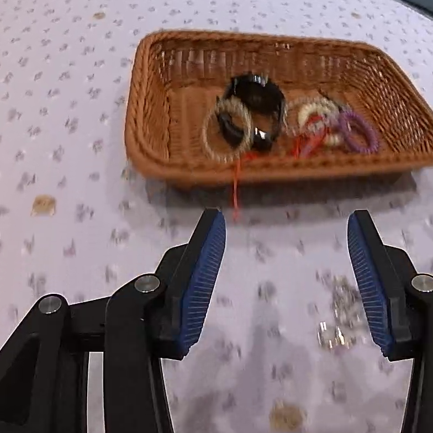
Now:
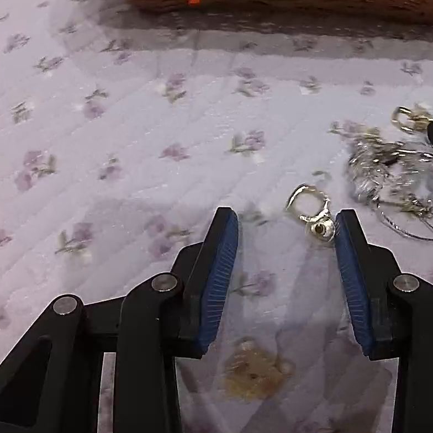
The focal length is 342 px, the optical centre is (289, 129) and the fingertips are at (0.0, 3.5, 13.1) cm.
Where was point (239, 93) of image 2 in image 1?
[256, 260]
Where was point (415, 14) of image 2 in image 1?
[371, 176]
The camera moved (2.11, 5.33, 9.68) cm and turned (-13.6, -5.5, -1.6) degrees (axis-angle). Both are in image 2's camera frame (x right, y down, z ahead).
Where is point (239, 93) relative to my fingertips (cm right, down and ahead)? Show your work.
Match in image 1: (256, 260)
Lens distortion: too large to triangulate
Depth by eye ~ 15.8 cm
Right of the camera = (x - centre x) * depth / focal length = (239 - 289) * 15.8 / 342 = -2.3 cm
Down from the camera = (y - centre y) * depth / focal length = (93 - 129) * 15.8 / 342 = -1.7 cm
Offset = (right, down, depth) - fingertips = (-2.3, -1.7, 15.8) - (0.0, 3.5, 13.1) = (-2.3, -5.2, 2.7) cm
Is that point where the fingertips would close? no
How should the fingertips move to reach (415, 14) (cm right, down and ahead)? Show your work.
Match in image 1: (371, 176)
Lens distortion: too large to triangulate
Depth by eye ~ 21.4 cm
Right of the camera ~ 8.7 cm
Down from the camera ~ -7.9 cm
Offset = (right, down, depth) - fingertips = (8.7, -7.9, 21.4) - (0.0, 3.5, 13.1) = (8.7, -11.4, 8.3) cm
Is that point where the fingertips would close? no
